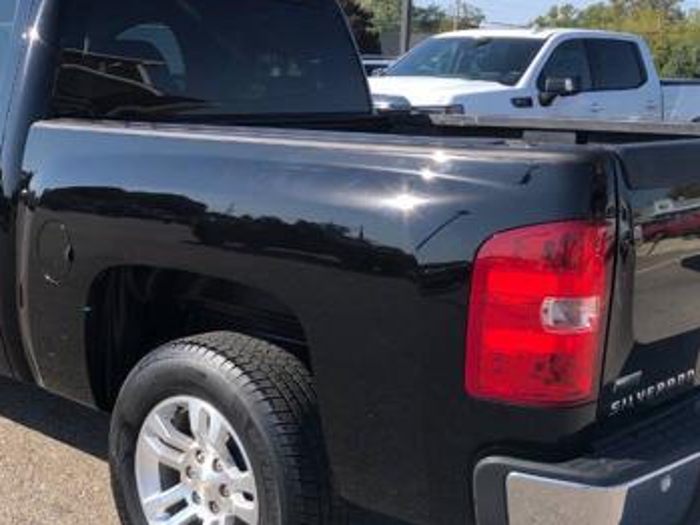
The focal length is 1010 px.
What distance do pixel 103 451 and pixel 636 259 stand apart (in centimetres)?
255

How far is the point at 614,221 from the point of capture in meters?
2.32

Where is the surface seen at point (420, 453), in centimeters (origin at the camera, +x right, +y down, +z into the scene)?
(17, 46, 247)

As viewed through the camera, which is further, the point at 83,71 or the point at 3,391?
the point at 3,391

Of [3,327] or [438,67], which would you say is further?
[438,67]

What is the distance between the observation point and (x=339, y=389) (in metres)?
2.57

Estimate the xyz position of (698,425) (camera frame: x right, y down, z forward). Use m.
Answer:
(0.88, 0.41, 2.66)

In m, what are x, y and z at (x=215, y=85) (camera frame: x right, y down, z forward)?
(-0.52, -0.68, 3.86)

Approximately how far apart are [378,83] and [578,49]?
6.94 ft

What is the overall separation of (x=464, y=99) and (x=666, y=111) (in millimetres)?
4549

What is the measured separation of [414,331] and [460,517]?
1.55ft

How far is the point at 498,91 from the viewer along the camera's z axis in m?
10.0

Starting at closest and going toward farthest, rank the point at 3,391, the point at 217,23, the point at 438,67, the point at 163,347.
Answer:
the point at 163,347
the point at 217,23
the point at 3,391
the point at 438,67

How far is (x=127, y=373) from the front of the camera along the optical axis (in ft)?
11.2

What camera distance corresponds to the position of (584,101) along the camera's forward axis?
11016mm

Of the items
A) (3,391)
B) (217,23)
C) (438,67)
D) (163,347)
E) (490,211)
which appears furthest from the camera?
(438,67)

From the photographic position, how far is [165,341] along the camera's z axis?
136 inches

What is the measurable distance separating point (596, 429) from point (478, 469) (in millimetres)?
294

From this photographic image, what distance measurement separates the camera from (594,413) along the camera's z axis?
2398 mm

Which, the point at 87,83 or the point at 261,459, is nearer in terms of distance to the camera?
the point at 261,459

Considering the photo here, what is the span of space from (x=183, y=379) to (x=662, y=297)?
1288 millimetres

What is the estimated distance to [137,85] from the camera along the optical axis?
361 centimetres

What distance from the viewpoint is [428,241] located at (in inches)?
93.0
